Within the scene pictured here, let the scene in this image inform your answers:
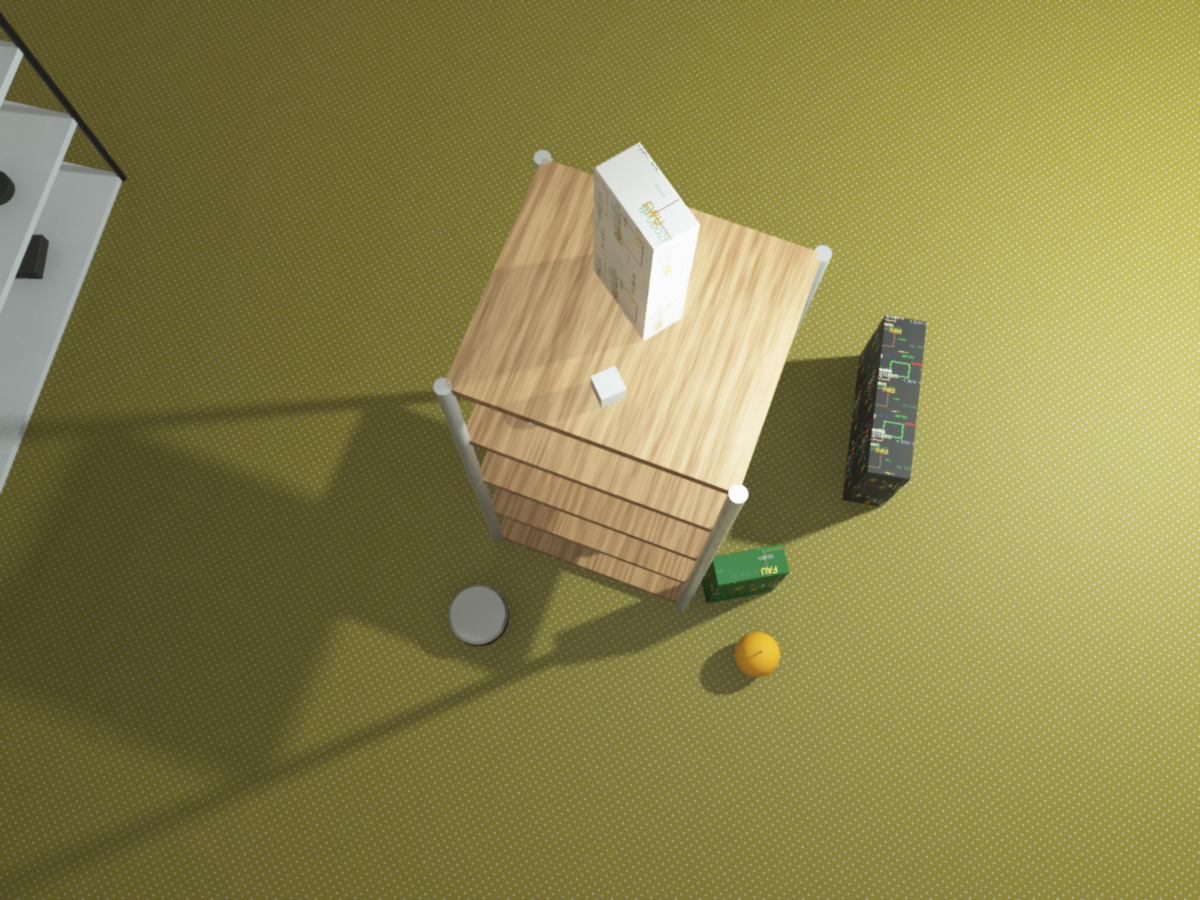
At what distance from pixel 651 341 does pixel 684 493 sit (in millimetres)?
198

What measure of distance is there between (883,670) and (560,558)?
0.487 meters

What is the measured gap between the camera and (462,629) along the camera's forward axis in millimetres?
1621

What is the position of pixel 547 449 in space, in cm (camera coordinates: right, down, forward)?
(-5.5, -0.1, 120.7)

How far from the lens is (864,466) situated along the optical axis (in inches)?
62.36

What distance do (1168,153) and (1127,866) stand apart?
43.69 inches

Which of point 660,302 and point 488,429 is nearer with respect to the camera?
point 660,302

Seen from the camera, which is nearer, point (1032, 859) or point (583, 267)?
point (583, 267)

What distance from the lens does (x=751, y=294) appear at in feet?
3.544

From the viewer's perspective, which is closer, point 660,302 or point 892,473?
point 660,302

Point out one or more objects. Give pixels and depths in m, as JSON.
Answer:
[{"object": "box", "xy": [642, 240], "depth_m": 0.897}]

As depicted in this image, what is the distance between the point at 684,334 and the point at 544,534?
0.672 metres

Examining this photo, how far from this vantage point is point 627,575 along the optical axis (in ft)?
5.462

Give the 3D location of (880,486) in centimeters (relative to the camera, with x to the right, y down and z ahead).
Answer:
(39.0, 5.1, 161.2)

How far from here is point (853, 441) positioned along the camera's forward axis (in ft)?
5.583

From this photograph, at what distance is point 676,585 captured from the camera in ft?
5.450

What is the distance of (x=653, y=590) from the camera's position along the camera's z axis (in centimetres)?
165.9

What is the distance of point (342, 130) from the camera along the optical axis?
187.7 centimetres
